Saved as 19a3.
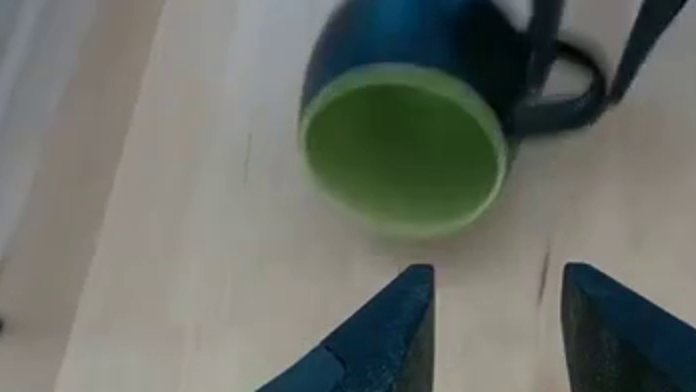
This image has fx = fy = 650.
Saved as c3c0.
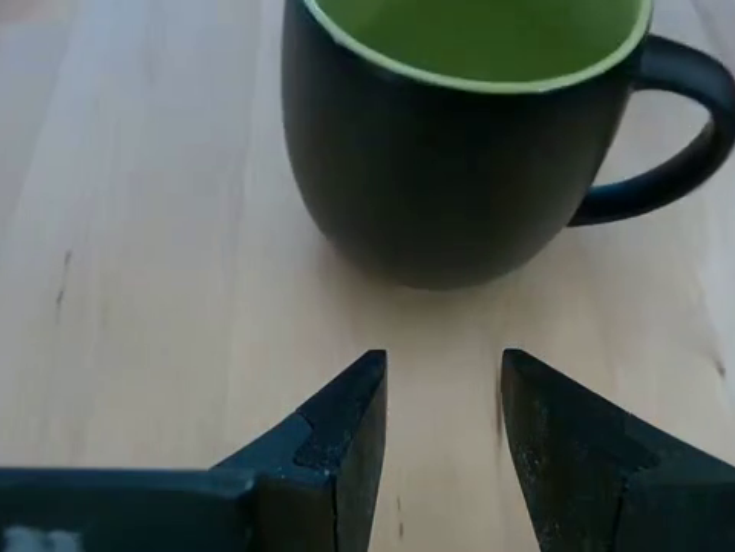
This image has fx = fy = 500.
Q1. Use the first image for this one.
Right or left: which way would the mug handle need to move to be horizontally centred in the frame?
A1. left

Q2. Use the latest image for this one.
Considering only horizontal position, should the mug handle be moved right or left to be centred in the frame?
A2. left

